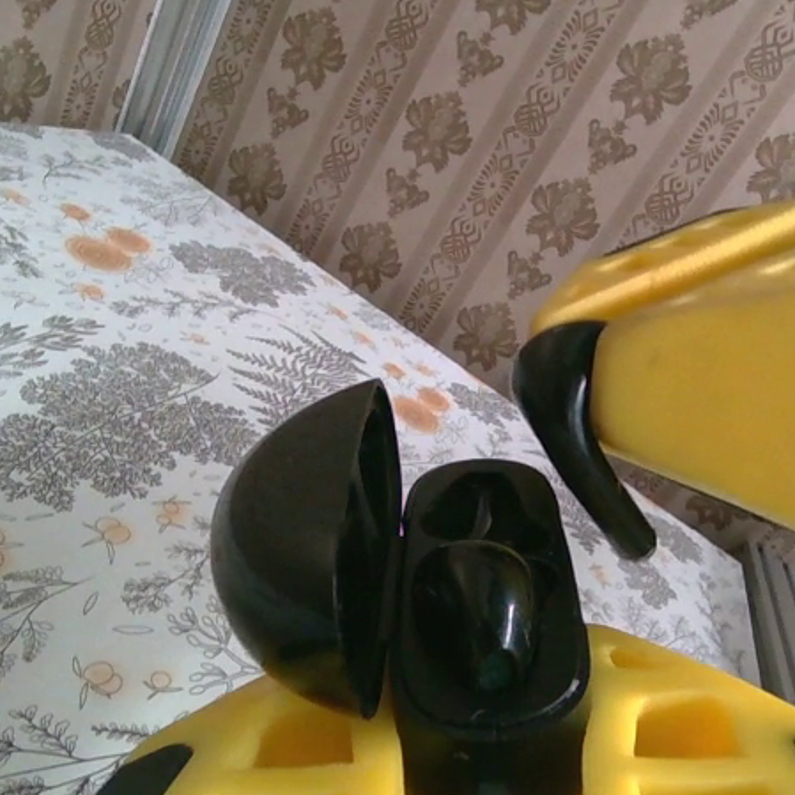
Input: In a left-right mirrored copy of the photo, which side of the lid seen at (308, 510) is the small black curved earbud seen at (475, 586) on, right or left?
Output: left
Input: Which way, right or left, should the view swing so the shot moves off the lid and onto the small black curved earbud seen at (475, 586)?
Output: right
